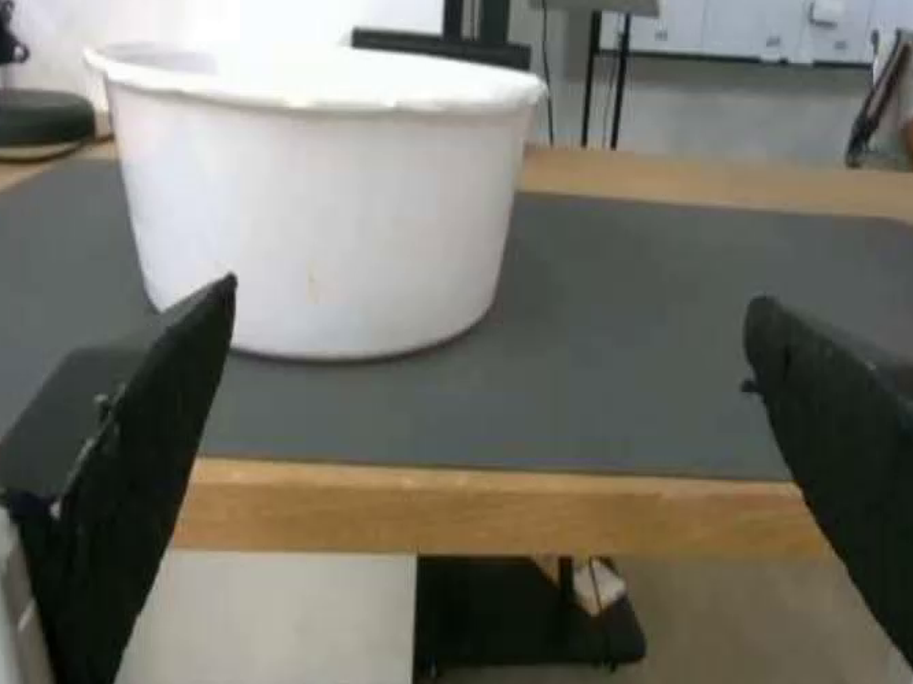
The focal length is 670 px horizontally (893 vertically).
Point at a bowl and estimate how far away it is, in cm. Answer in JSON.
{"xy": [317, 199], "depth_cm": 28.0}
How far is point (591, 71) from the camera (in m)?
2.902
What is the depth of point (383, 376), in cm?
31.7
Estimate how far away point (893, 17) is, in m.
2.959
